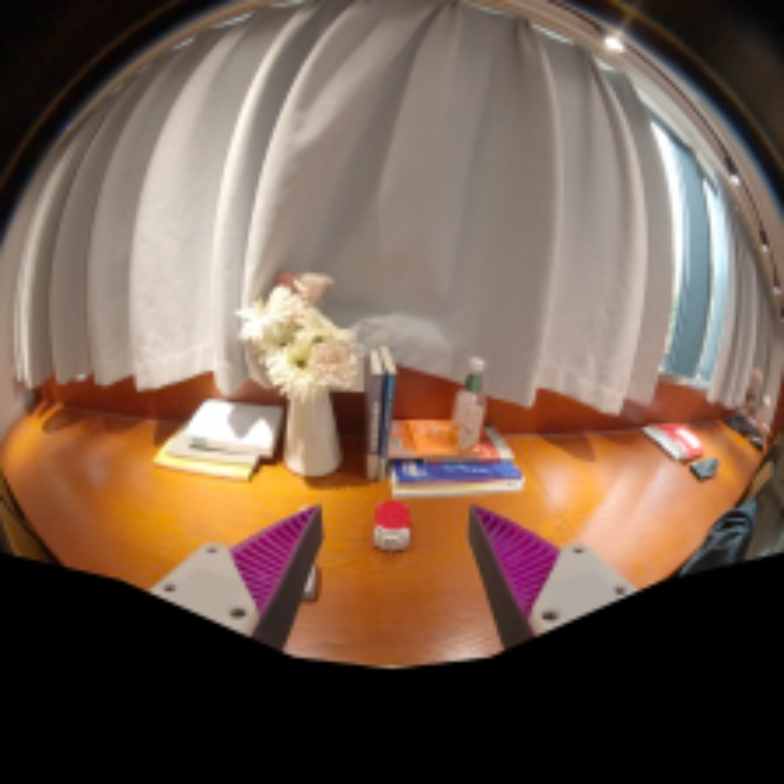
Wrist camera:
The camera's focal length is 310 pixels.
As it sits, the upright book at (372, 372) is 240 mm tall.
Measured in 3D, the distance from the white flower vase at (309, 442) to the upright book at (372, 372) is 195 mm.
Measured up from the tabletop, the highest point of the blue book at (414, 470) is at 28 mm.
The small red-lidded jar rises 55 mm from the tabletop.
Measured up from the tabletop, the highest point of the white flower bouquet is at 388 mm.
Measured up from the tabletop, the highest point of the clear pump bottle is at 244 mm.
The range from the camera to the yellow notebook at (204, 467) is 573 mm.
